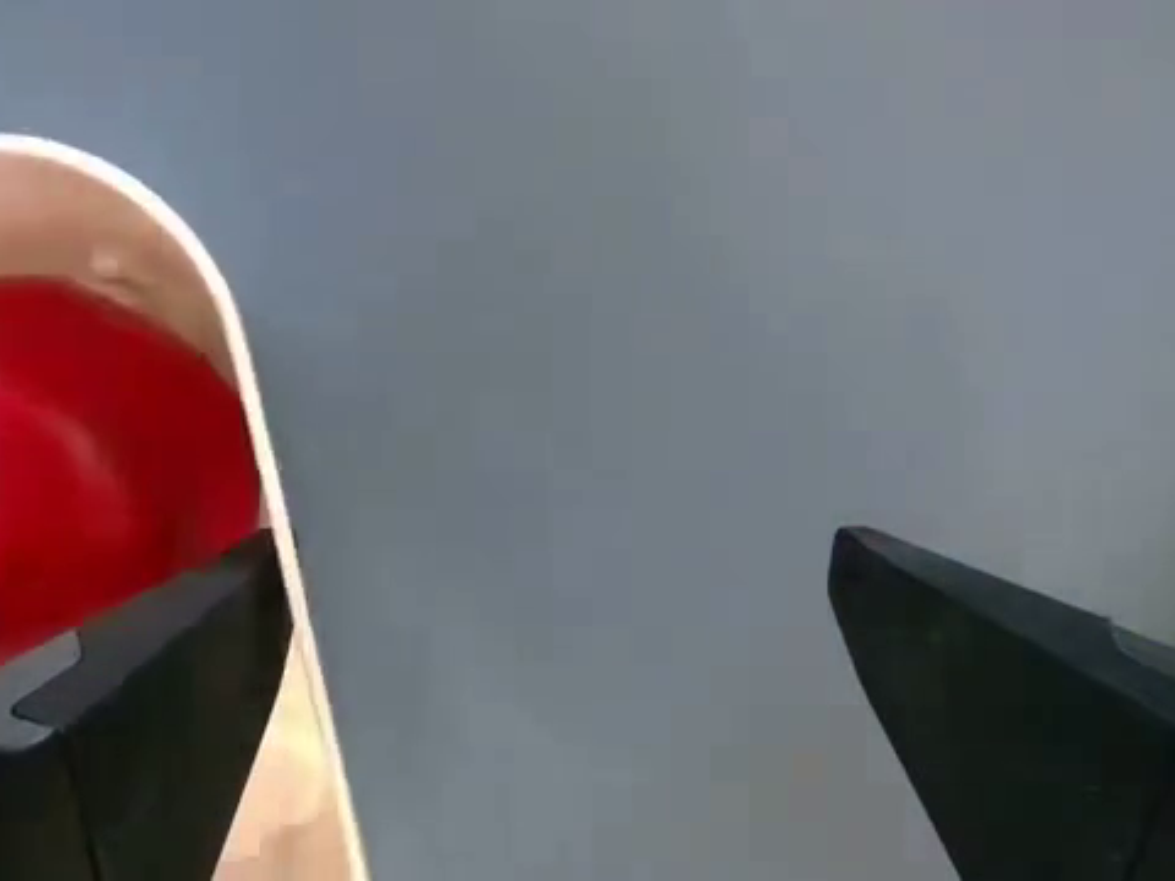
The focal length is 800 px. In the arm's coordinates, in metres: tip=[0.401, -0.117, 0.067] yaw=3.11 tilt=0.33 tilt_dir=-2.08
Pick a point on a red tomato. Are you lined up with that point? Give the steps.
Red tomato: pixel (11, 473)
Spot straight below the gripper: (508, 500)
Gap right in the picture ≈ -0.078 m
Gap up in the picture ≈ 0.014 m
Picture right, in the arm's axes = (cos(yaw), sin(yaw)) = (cos(3.11), sin(3.11)) = (-1.000, 0.032)
Picture up, in the arm's axes = (-sin(yaw), cos(yaw)) = (-0.032, -1.000)
Move = gap right * picture right + gap up * picture up = -0.078 * (-1.000, 0.032) + 0.014 * (-0.032, -1.000) = (0.078, -0.016) m
Target = tip + move = (0.401, -0.117) + (0.078, -0.016) = (0.479, -0.133) m
Distance to move = sqrt(0.078^2 + (-0.016)^2) = 0.080 m
Lined up (within 0.02 m)? 0.080 >= 0.02, so no
